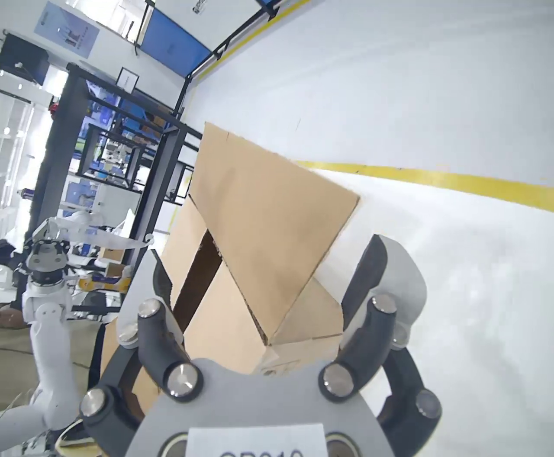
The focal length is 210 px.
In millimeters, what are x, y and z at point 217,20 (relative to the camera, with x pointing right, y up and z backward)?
(-630, 2811, -2437)

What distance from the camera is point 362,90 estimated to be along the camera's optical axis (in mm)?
1040

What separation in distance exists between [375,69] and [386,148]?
507 millimetres

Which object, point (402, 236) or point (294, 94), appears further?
point (294, 94)

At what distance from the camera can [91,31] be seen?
287.6 cm

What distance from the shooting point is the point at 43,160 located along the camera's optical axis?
2.077 feet

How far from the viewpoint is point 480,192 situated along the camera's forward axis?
62.3cm

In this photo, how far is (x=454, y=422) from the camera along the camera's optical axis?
172mm

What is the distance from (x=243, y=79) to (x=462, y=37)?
206.4cm

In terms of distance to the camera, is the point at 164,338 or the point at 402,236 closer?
the point at 164,338

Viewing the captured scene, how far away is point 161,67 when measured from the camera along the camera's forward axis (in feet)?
11.705

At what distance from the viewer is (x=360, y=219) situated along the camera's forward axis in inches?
11.04

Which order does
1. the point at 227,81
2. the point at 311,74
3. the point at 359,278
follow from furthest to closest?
the point at 227,81
the point at 311,74
the point at 359,278

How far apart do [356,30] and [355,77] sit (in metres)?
0.391

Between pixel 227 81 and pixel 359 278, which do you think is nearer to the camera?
pixel 359 278

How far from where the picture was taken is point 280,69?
1703mm

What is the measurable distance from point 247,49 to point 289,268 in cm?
314.7

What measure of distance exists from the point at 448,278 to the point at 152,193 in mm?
1079

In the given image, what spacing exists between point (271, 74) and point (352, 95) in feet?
3.575

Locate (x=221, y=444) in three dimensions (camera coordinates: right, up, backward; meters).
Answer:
(-0.010, -0.045, -0.045)

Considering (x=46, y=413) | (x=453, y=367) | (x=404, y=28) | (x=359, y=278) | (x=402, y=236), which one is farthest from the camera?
(x=404, y=28)

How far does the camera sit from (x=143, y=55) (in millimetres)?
3360

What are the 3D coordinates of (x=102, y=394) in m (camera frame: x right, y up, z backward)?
(-0.051, -0.049, -0.064)
